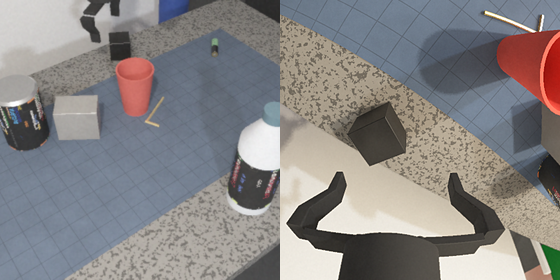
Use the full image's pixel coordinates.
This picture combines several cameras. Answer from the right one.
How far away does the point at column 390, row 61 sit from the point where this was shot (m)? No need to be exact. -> 0.17 m
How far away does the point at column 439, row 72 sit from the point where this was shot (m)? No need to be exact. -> 0.18 m
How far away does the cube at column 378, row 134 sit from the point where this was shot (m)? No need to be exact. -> 0.17 m
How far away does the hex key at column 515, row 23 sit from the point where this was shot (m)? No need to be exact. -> 0.15 m
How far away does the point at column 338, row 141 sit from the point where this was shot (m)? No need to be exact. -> 0.67 m
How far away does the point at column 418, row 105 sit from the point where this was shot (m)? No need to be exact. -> 0.20 m
